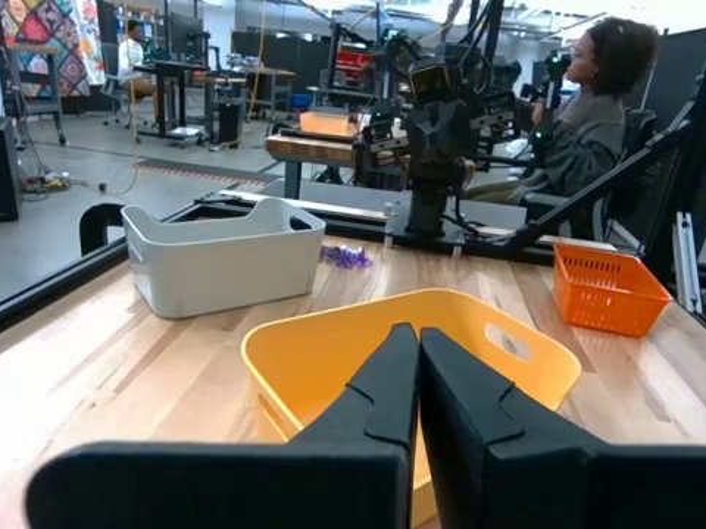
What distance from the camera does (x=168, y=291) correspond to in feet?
1.52

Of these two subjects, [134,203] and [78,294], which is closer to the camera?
[78,294]

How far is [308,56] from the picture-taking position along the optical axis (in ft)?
15.94

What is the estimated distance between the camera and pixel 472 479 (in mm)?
64

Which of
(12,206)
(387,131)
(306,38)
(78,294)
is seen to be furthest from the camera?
(306,38)

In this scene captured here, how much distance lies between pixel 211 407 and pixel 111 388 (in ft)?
0.27

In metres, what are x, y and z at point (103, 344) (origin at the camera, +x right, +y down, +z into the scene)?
(-0.219, 0.071, 0.429)

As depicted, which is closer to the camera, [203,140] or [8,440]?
[8,440]

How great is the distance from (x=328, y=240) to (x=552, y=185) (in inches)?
57.71

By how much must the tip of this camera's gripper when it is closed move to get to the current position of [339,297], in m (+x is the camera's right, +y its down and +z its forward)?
(-0.032, 0.019, 0.453)

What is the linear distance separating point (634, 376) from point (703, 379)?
2.97 inches

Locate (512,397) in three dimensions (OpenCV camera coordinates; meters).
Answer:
(0.024, 0.020, 0.069)

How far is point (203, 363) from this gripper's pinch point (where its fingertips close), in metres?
0.35

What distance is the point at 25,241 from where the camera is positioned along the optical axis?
2827 mm

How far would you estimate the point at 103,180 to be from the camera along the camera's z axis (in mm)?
4111

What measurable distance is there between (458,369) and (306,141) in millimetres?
1834

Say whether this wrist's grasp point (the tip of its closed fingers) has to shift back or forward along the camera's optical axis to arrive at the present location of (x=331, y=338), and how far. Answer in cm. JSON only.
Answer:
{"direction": "forward", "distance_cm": 24.6}

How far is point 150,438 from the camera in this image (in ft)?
1.08

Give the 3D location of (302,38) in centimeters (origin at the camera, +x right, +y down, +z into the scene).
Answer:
(-50.4, -226.8, 481.3)

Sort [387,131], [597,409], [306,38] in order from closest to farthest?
1. [597,409]
2. [387,131]
3. [306,38]

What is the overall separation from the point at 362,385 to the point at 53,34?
19.020 ft

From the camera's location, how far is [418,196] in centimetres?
73.3

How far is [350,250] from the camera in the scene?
2.307 feet

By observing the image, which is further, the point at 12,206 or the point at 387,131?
the point at 12,206

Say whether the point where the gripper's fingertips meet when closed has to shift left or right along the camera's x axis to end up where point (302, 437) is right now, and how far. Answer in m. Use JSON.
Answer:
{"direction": "left", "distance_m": 0.022}

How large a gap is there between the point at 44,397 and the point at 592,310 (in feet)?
1.75

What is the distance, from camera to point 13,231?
2.95 m
